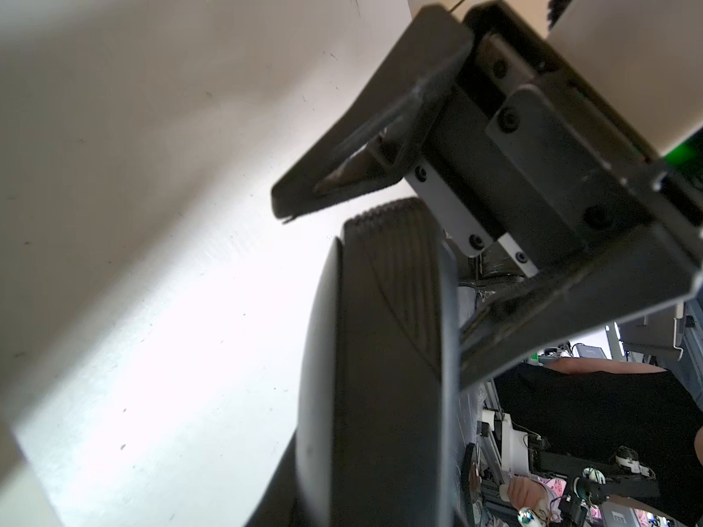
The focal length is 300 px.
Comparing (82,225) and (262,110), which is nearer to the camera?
(82,225)

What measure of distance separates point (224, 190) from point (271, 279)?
58 mm

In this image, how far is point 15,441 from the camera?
0.100 m

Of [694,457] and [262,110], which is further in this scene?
[694,457]

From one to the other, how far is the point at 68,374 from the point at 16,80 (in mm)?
102

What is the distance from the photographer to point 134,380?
0.130 m

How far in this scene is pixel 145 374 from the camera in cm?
13.3

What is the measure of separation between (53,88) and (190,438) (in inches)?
6.01

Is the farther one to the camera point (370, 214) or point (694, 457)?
point (694, 457)

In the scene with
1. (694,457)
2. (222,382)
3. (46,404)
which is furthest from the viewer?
(694,457)

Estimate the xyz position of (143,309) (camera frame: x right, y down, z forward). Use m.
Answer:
(-0.093, 0.019, 0.135)

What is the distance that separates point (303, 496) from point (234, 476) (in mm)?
143

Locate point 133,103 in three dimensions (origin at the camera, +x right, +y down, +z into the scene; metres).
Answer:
(-0.102, -0.070, 0.139)

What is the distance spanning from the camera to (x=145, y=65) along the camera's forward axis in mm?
145

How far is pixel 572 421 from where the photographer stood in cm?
93.1

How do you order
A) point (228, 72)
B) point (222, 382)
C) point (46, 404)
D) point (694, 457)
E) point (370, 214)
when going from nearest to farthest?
point (370, 214)
point (46, 404)
point (222, 382)
point (228, 72)
point (694, 457)

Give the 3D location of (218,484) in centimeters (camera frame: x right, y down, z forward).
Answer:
(-7.0, 10.9, 15.7)

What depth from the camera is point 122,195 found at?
13.2 centimetres

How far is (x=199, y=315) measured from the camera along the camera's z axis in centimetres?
15.5

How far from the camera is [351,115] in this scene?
95 millimetres

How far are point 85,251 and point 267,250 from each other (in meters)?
0.091

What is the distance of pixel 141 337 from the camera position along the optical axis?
13.3cm

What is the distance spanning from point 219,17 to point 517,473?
100.7 cm
